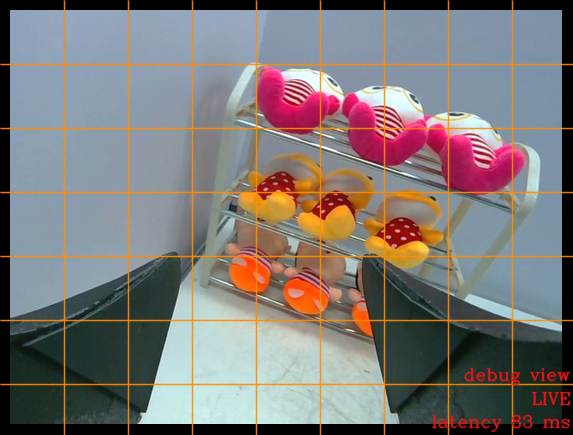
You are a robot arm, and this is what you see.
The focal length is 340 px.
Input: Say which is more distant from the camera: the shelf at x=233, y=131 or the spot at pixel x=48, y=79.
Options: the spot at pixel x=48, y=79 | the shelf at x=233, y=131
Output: the shelf at x=233, y=131
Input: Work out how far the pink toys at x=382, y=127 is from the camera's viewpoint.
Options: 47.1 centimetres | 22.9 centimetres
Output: 47.1 centimetres
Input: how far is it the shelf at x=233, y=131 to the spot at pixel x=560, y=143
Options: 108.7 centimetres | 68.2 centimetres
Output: 68.2 centimetres
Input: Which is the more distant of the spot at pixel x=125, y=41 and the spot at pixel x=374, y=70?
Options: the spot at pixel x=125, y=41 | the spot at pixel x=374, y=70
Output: the spot at pixel x=374, y=70
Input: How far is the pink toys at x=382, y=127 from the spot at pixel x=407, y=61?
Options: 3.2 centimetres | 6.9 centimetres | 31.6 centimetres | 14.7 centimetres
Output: 31.6 centimetres
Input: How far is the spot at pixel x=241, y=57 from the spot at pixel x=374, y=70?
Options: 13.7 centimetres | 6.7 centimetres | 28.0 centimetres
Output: 28.0 centimetres
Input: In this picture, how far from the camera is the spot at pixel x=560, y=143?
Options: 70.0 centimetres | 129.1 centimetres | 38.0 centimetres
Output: 70.0 centimetres
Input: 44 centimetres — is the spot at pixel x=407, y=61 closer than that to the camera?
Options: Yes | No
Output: No
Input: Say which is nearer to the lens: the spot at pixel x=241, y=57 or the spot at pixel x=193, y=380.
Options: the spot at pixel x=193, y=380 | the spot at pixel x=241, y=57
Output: the spot at pixel x=193, y=380
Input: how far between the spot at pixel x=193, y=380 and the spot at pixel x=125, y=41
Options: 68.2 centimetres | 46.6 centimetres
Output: 46.6 centimetres
